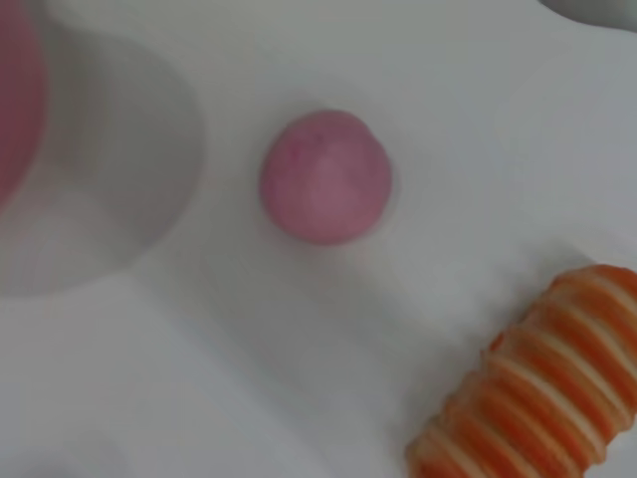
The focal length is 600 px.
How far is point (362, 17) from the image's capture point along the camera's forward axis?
1.105 ft

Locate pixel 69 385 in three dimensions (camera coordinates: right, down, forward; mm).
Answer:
(-113, 64, 268)

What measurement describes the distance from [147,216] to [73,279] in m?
0.045

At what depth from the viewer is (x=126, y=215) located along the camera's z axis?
0.295 meters

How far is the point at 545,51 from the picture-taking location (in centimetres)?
33.5

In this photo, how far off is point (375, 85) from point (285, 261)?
0.109 metres

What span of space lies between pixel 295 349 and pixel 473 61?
0.184m

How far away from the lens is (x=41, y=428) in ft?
0.858

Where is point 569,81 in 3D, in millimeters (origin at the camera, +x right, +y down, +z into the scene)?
(133, -87, 331)

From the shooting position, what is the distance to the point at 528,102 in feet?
1.069

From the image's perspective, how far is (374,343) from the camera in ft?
0.927

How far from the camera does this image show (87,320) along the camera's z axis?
0.910ft

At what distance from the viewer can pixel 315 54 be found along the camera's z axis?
1.078ft

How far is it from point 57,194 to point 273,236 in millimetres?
107

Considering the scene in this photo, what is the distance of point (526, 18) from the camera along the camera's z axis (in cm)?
34.0

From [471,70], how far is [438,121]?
37mm

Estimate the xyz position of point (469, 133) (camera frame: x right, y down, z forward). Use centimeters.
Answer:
(7.6, -5.6, 31.8)

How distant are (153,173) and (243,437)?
0.135 meters
